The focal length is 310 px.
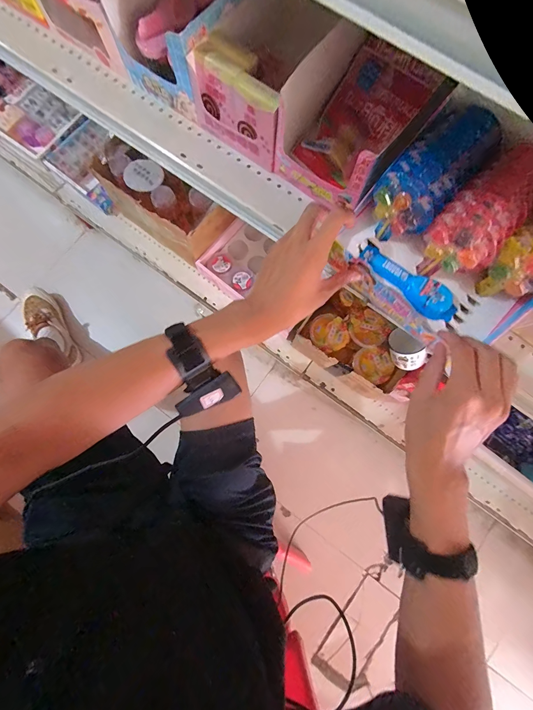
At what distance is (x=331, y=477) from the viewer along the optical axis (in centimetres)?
95.4

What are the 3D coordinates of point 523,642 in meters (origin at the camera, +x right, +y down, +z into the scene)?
(0.841, 0.941, 1.017)

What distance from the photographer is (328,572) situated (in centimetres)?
94.4

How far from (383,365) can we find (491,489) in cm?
43.6

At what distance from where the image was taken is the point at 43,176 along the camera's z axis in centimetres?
91.0

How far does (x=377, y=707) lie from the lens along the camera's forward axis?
0.27 meters

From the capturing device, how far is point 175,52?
1.211 ft

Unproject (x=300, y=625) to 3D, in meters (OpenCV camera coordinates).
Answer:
(0.101, 0.792, 0.912)

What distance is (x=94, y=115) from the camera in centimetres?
49.1

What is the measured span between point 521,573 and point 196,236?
4.313 ft

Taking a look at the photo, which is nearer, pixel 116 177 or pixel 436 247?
pixel 436 247

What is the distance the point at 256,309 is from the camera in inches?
13.26

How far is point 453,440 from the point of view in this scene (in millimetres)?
297

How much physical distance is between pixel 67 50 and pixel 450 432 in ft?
2.51

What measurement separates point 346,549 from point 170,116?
1.14 metres

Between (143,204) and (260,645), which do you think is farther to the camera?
(143,204)

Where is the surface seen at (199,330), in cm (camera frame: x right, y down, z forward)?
(-7.0, -2.6, 32.5)

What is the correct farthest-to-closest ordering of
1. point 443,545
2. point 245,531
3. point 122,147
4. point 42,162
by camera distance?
point 42,162 > point 122,147 > point 245,531 > point 443,545

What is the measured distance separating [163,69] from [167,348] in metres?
0.40

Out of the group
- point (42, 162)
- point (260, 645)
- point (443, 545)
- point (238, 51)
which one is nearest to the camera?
point (443, 545)

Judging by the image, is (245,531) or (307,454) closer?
(245,531)

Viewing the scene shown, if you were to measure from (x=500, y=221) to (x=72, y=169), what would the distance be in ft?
3.43

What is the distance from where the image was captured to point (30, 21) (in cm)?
49.0
